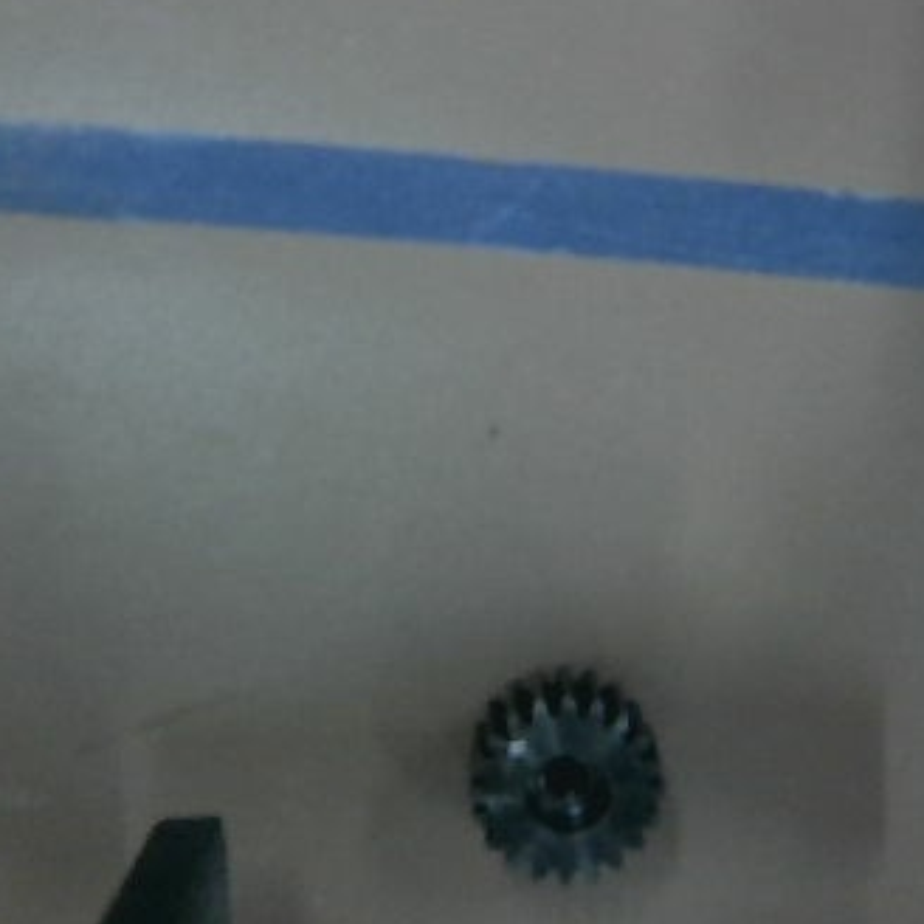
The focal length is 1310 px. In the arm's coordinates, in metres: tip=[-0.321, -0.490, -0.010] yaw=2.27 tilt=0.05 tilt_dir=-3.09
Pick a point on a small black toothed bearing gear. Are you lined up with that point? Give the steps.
Small black toothed bearing gear: at (567, 781)
Going straight down, the gripper lands at: (616, 839)
Gap right in the picture ≈ -0.006 m
Gap up in the picture ≈ 0.012 m
Picture right, in the arm's axes = (cos(yaw), sin(yaw)) = (cos(2.27), sin(2.27)) = (-0.644, 0.765)
Picture up, in the arm's axes = (-sin(yaw), cos(yaw)) = (-0.765, -0.644)
Move = gap right × picture right + gap up × picture up = -0.006 × (-0.644, 0.765) + 0.012 × (-0.765, -0.644) = (-0.005, -0.012) m
New position = tip + move = (-0.321, -0.490) + (-0.005, -0.012) = (-0.326, -0.502) m
Length of the move = √((-0.005)² + (-0.012)²) = 0.013 m
Lined up (within 0.02 m)? 0.013 < 0.02, so yes
